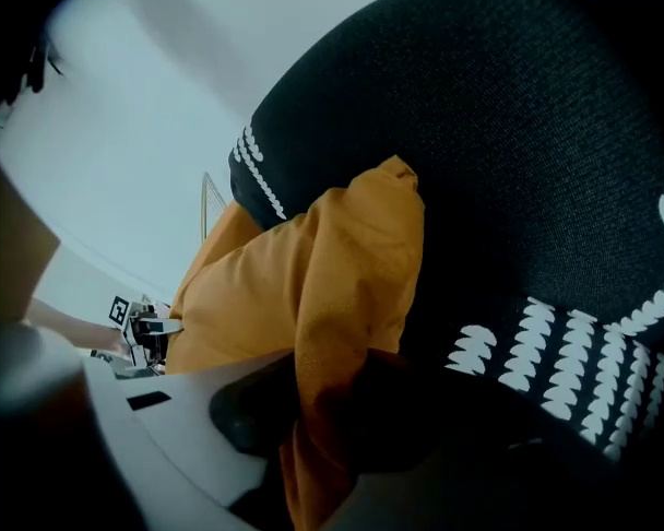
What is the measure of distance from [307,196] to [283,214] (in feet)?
0.48

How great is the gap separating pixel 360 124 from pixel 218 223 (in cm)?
58.5

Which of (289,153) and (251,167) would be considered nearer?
(289,153)

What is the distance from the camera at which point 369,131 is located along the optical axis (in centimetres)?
14.6

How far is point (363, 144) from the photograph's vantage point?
0.532 ft

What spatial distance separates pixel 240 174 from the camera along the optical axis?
1.356 ft

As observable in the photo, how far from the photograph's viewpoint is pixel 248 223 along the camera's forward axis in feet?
1.85

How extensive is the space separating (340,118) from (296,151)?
10.0 cm

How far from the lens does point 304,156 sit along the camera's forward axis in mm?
229

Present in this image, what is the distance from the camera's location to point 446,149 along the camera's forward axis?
0.371 ft

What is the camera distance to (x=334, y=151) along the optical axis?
0.623 feet

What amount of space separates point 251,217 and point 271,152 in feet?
1.16

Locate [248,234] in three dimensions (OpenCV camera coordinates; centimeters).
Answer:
(-31.2, -11.7, 57.6)

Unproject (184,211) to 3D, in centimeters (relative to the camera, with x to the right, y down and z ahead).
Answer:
(-104.9, -38.9, 91.6)

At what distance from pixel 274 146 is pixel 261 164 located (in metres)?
0.08

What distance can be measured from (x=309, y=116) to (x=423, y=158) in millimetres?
150

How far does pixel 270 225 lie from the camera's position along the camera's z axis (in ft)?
1.81

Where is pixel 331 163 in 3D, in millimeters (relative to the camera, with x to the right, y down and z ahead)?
(-1, -141, 208)

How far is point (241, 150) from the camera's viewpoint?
0.32 m
